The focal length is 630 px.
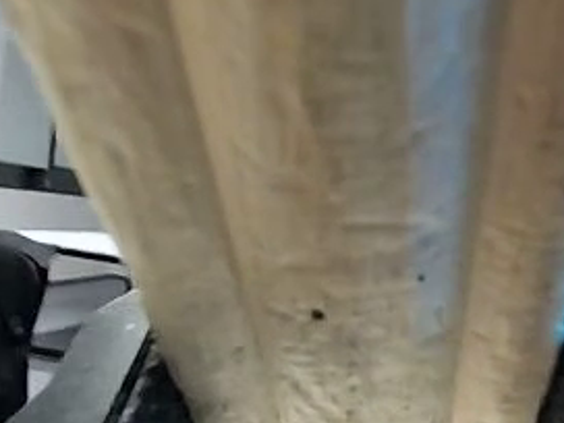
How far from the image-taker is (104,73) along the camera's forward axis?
0.165 feet

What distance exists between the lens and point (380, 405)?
0.217 ft

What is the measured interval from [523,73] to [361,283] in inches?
0.89

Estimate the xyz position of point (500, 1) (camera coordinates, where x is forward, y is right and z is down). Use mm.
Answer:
(43, 15, -15)

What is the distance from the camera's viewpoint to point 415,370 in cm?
6.3

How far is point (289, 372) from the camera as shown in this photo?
65 millimetres

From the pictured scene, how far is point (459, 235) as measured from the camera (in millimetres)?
54

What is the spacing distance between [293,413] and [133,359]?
0.060ft

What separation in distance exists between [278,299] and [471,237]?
19 millimetres

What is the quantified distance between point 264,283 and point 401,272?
0.50 inches

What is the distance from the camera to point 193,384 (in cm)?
6.9

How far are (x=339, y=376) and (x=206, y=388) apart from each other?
0.015m

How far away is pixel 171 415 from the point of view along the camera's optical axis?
0.227ft

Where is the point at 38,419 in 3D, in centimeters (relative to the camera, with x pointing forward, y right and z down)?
(6.3, -2.3, 2.0)

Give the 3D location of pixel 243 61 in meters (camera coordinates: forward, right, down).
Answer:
(0.047, -0.003, -0.011)

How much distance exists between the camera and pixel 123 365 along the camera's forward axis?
0.223 feet

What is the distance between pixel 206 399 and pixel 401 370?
23 mm

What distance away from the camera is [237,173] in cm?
5.3
